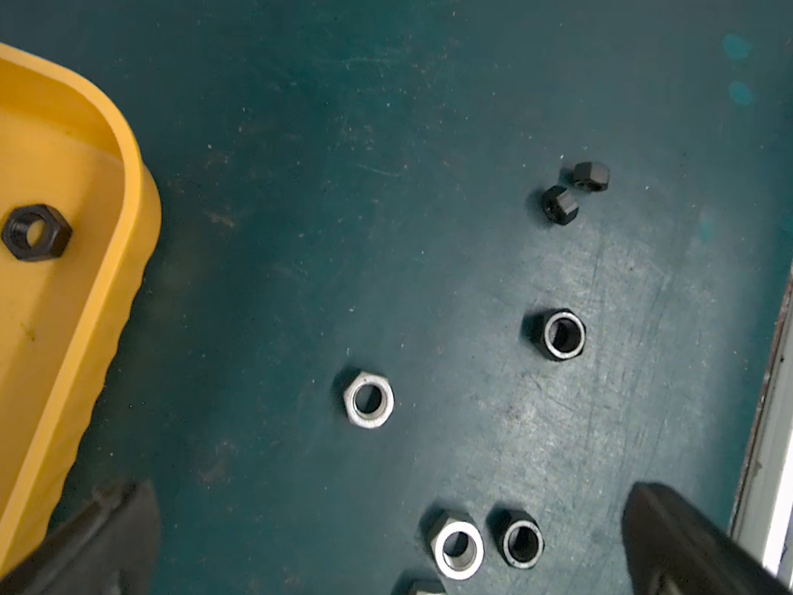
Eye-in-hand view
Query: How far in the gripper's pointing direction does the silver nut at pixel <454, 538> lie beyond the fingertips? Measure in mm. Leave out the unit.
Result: 91
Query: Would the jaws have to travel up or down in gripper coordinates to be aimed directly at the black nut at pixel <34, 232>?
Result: down
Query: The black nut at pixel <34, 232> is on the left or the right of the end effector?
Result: left
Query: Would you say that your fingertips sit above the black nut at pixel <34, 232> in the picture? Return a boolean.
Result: False
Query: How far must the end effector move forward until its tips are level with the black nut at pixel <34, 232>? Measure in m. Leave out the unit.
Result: 0.15
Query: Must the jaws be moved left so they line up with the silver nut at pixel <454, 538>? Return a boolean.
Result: False
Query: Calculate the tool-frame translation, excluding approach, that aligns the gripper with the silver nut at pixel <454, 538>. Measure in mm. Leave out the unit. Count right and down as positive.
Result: 31, 148
